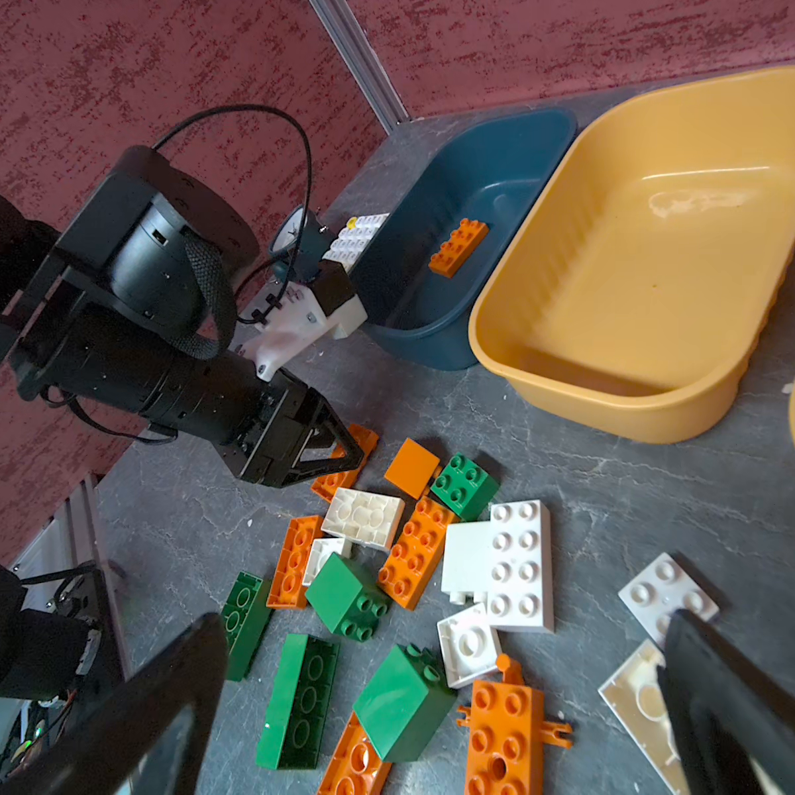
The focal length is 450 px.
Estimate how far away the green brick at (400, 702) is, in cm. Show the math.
Physical span ≈ 4.2 cm
Endpoints: (370, 682), (437, 728)
Span in the image = √((437 - 370)² + (728 - 682)²) = 81 px
Distance from the camera = focal length × physical span / span in the image = 450 × 4.2 / 81 = 23.3 cm
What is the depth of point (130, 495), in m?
0.558
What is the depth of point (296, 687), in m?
0.268
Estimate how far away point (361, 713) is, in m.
0.238
